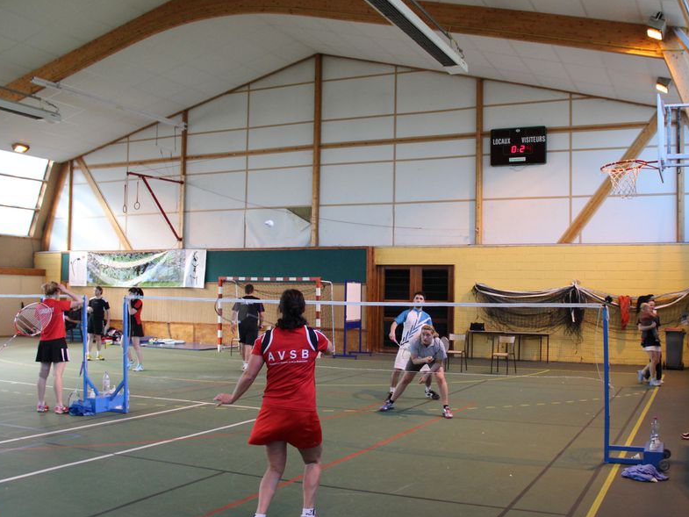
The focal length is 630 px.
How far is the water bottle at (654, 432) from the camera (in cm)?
698.4
